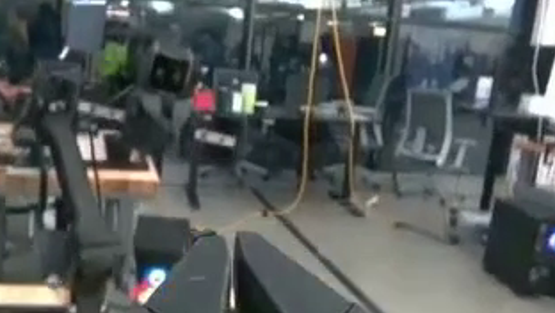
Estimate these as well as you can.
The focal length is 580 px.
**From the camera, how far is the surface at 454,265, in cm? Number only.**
407.3

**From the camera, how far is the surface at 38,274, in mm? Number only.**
2542

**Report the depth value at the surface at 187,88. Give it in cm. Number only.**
65.5

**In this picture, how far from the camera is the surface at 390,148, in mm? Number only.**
5845

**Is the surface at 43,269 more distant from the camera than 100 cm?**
Yes.

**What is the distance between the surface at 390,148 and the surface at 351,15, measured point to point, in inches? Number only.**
53.1

